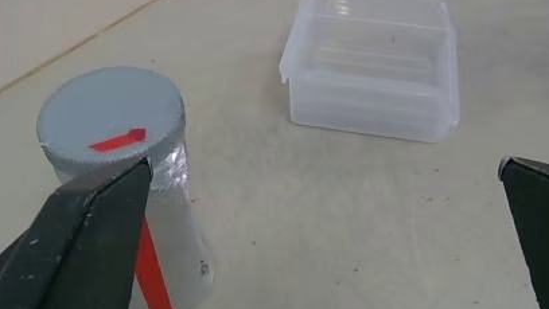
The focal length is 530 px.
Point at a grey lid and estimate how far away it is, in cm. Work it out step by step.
Position in the image: (105, 102)
Opposite edges: (37, 131), (184, 104)
Apparent span = sqrt((184 - 37)^2 + (131 - 104)^2) = 149 px
True span ≈ 4.5 cm
Depth = focal length * true span / apparent span = 530 * 4.5 / 149 = 16.0 cm
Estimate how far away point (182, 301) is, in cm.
22.1
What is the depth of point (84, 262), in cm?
7.0
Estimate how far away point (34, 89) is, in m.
0.33
